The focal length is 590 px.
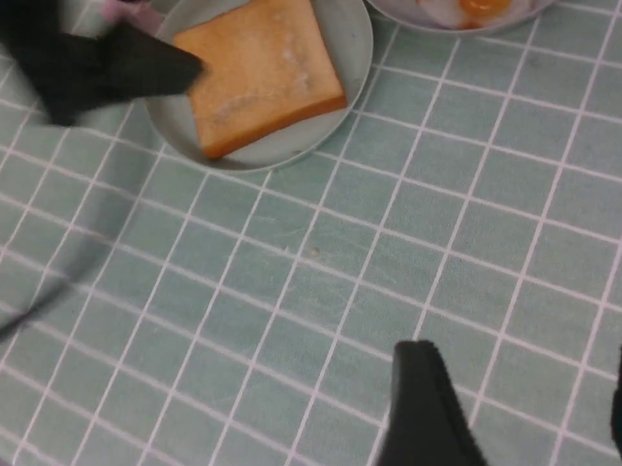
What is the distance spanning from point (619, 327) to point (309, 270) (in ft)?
0.650

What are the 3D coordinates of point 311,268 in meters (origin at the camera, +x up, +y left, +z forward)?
(-0.026, 0.000, 0.420)

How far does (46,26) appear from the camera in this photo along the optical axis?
0.240 meters

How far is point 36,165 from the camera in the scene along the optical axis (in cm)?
51.4

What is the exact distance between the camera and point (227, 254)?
44.1cm

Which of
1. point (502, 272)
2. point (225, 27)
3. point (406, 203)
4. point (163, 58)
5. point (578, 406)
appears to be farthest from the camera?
point (225, 27)

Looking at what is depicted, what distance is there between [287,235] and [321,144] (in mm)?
75

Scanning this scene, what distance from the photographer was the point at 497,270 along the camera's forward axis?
0.388m

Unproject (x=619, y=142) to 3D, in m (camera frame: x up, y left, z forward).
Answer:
(0.060, -0.202, 0.396)

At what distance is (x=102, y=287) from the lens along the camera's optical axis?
1.506 feet

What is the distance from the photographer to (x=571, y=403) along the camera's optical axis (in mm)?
353

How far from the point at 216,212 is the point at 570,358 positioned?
26.5 centimetres

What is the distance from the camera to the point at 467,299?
1.269 feet

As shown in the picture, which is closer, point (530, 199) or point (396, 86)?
point (530, 199)

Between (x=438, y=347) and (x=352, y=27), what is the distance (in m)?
0.257

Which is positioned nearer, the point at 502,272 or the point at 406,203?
the point at 502,272

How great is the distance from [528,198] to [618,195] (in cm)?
5.3

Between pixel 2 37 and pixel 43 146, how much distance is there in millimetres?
307

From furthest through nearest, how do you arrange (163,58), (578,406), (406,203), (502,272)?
(406,203), (502,272), (578,406), (163,58)

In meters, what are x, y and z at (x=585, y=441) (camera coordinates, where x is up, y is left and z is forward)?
(-0.121, -0.159, 0.345)

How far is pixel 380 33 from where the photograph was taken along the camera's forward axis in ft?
1.539

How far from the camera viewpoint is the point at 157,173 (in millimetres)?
480

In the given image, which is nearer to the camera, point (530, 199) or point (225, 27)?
point (530, 199)
